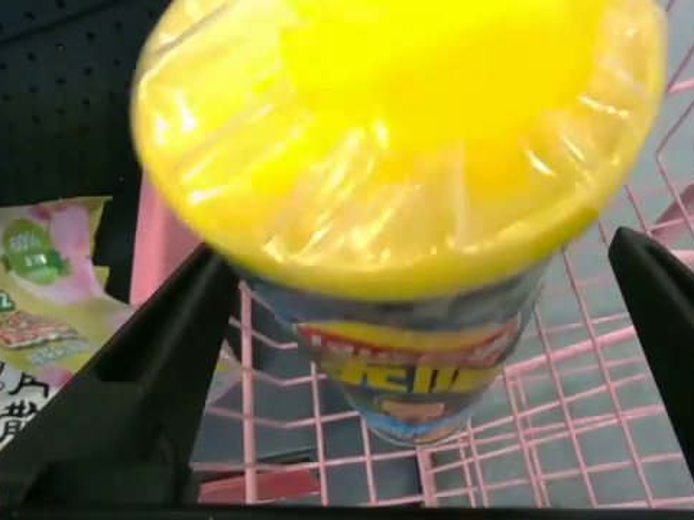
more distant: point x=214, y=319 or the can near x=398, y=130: point x=214, y=319
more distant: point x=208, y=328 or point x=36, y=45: point x=36, y=45
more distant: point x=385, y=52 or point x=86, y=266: point x=86, y=266
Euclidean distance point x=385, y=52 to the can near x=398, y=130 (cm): 1.1
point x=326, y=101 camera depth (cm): 6.2
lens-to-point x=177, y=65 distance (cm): 6.9
